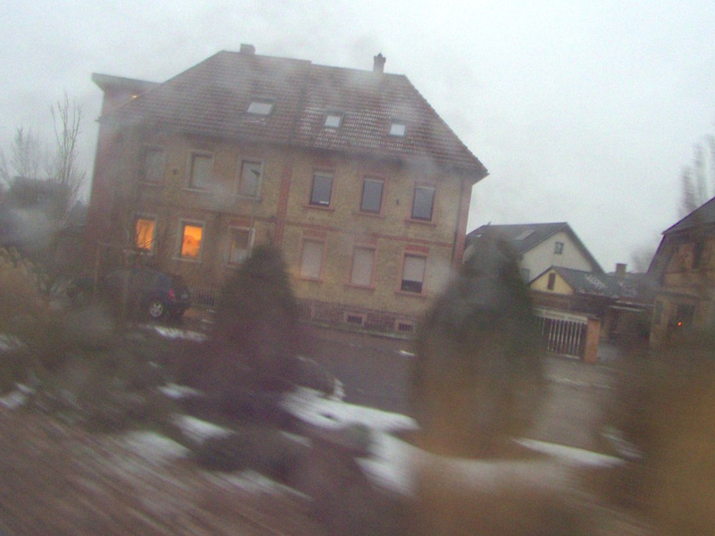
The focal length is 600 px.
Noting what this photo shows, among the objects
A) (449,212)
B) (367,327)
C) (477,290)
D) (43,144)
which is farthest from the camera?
(449,212)

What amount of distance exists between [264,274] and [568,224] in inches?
1713

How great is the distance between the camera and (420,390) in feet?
22.5

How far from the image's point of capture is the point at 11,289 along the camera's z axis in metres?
10.0

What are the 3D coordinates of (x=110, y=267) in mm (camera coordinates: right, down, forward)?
(-4913, -15, 12074)

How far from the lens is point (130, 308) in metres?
12.2

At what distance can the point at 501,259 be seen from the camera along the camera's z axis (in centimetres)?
687

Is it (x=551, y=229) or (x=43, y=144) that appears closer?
(x=43, y=144)

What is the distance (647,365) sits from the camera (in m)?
5.85

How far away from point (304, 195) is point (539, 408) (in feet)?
68.2

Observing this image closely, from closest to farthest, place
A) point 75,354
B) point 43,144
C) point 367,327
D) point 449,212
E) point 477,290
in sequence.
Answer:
1. point 477,290
2. point 75,354
3. point 43,144
4. point 367,327
5. point 449,212

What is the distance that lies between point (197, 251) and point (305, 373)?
21402 millimetres

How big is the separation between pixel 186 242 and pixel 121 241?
19.6m

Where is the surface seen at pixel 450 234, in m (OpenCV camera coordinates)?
(4.01, -1.39, 25.80)

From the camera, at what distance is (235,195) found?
2669 cm

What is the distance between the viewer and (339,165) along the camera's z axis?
2631 centimetres

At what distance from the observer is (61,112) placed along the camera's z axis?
14232mm

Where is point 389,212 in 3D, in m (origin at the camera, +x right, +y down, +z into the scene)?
(1.39, -2.28, 26.07)

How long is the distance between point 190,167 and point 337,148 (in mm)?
6625

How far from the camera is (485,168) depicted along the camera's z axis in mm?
25258

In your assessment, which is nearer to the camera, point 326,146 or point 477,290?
point 477,290

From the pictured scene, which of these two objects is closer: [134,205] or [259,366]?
[259,366]

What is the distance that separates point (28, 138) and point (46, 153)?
1.61 feet
